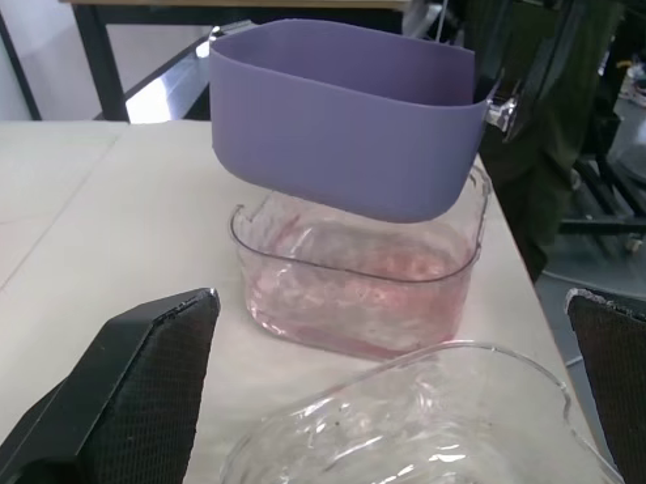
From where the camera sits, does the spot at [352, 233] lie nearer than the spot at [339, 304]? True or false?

False.

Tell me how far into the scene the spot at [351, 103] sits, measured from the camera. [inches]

About 9.2 in.

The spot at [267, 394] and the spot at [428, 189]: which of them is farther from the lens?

The spot at [267, 394].

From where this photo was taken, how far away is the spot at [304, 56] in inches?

About 13.1 in.

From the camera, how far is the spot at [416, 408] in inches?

About 11.2 in.

